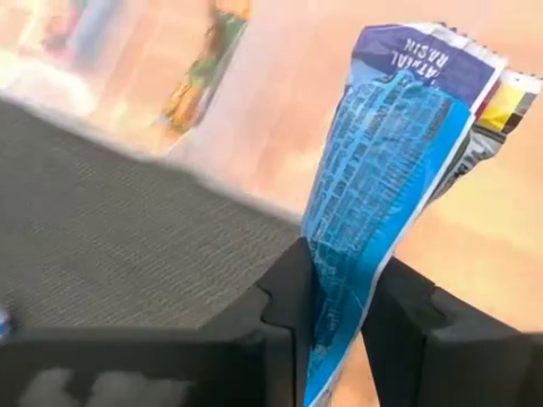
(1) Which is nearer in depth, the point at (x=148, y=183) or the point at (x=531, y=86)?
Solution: point at (x=531, y=86)
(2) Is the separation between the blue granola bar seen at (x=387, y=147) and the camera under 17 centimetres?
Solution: yes
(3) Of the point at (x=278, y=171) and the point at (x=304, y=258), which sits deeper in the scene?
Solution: point at (x=278, y=171)
